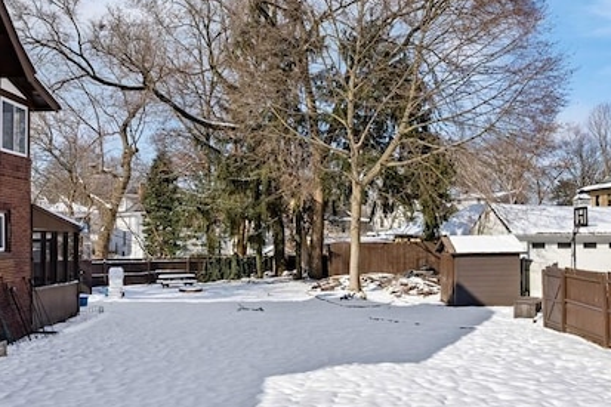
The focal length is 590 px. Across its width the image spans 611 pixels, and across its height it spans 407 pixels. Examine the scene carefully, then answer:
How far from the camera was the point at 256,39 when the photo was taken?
82.9 ft

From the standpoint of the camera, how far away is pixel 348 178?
26.6 meters

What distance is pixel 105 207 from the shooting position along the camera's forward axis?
36427 mm

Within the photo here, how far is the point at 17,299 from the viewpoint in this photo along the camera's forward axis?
12.6m

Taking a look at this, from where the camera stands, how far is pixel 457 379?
8657mm

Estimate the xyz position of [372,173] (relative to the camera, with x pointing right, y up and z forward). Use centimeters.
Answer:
(261, 115, 2289)

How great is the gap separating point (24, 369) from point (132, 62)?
71.2ft

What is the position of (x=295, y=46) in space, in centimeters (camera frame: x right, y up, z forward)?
(-40, 633, 2412)

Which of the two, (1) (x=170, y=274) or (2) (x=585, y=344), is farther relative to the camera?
(1) (x=170, y=274)

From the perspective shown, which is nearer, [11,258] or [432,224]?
[11,258]

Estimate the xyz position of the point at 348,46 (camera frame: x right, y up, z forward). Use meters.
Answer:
(1.67, 6.00, 22.78)

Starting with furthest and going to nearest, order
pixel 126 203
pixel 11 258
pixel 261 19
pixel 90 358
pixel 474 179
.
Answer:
pixel 126 203 > pixel 261 19 > pixel 474 179 > pixel 11 258 > pixel 90 358

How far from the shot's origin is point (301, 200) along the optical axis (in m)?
28.0

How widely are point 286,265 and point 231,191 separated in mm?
5942

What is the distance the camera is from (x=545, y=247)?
22.9 meters

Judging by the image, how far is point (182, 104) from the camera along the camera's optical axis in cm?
3330

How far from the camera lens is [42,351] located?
11218mm

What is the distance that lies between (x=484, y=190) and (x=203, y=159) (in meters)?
16.7

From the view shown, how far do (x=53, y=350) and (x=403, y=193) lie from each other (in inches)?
750

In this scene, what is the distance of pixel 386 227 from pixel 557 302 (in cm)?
4714

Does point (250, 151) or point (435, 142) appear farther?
point (250, 151)

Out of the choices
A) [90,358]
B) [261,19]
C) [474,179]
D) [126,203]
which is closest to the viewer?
[90,358]

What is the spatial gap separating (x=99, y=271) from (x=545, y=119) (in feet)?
71.4
